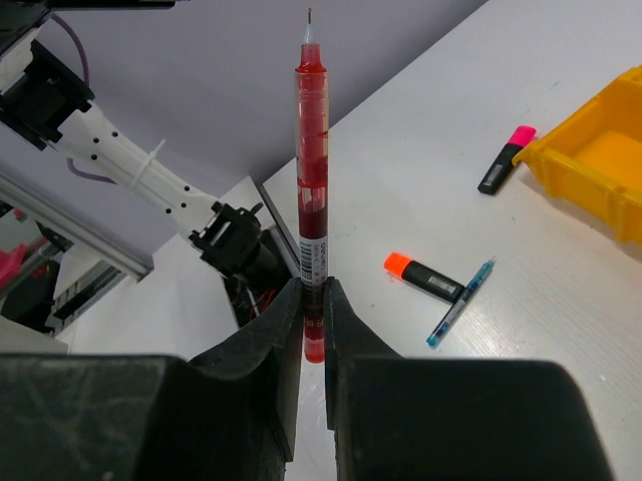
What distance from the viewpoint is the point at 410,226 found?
1.734 ft

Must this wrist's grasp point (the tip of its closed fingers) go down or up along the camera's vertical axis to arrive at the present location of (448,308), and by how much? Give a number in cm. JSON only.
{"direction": "down", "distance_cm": 5.8}

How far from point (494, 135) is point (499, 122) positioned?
0.026 metres

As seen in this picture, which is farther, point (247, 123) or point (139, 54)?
point (247, 123)

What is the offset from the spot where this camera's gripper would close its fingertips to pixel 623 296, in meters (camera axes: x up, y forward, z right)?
(-0.034, 0.203, 0.272)

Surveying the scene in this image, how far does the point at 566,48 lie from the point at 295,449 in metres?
0.680

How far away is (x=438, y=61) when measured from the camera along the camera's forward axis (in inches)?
28.31

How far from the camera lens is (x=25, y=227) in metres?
1.301

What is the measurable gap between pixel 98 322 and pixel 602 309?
0.855 m

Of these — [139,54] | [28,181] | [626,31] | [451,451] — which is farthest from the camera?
[28,181]

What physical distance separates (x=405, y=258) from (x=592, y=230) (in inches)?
7.77

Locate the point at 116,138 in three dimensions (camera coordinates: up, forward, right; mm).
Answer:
(116, 456, -249)

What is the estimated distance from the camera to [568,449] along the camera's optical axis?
0.030m

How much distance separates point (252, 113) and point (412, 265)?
46.0 centimetres

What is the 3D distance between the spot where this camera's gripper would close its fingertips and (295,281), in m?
0.013

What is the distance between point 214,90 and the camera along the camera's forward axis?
2.296ft

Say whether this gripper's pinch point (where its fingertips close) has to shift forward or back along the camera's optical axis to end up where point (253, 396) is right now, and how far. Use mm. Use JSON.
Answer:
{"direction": "back", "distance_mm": 102}

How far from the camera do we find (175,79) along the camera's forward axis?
2.181ft

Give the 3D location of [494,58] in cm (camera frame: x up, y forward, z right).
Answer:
(29.5, 64.2, 27.0)

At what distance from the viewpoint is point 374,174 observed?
62.8cm

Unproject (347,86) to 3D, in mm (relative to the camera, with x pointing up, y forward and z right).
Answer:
(306, 796, 36)

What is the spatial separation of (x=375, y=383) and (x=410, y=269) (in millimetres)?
446

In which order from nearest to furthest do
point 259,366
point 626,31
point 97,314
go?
point 259,366 < point 626,31 < point 97,314

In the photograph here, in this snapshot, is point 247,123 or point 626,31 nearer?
point 626,31

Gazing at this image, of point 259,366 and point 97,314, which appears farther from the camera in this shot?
point 97,314

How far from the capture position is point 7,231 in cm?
125.9

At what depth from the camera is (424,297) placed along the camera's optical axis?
45.6cm
